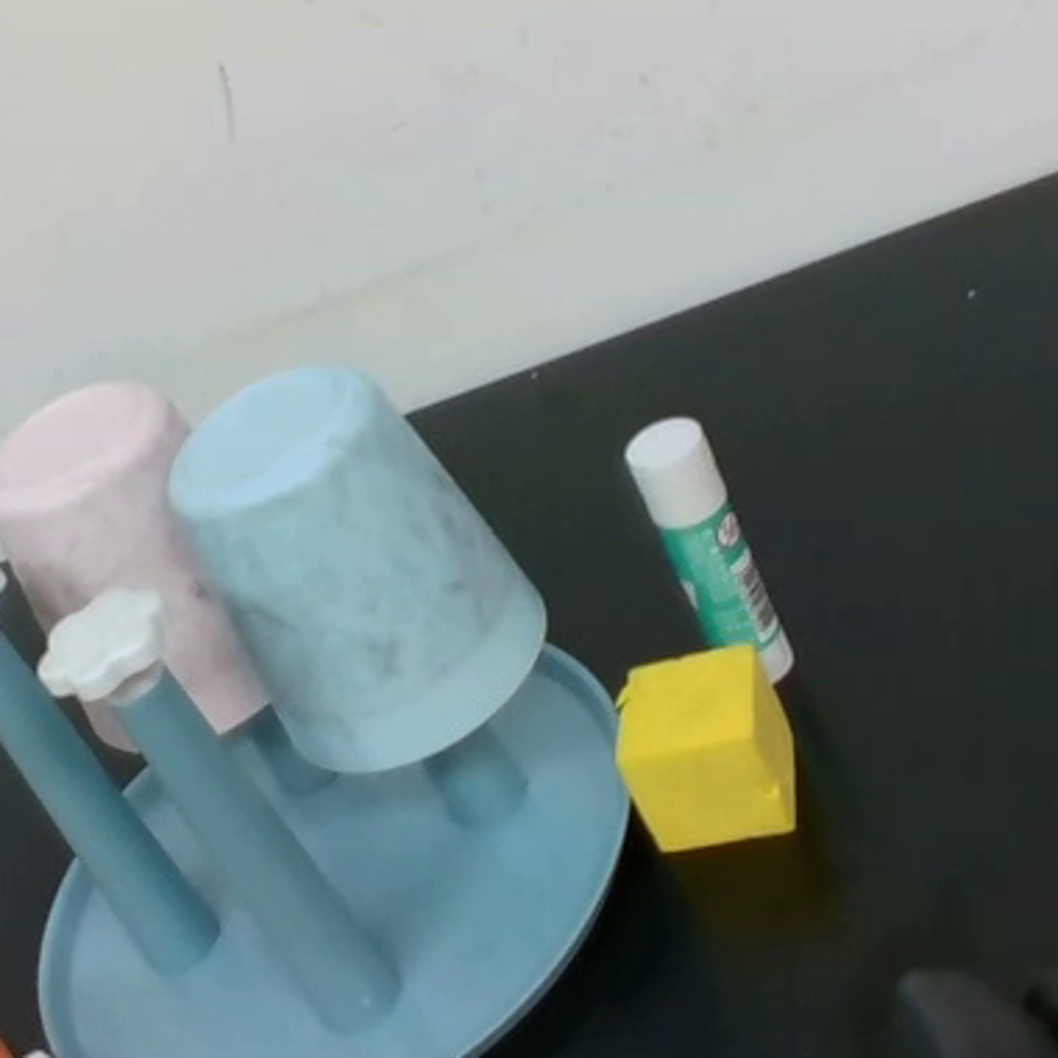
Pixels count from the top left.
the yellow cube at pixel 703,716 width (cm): 4
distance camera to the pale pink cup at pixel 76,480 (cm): 37
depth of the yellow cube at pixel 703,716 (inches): 14
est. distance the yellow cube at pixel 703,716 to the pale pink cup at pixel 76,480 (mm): 145
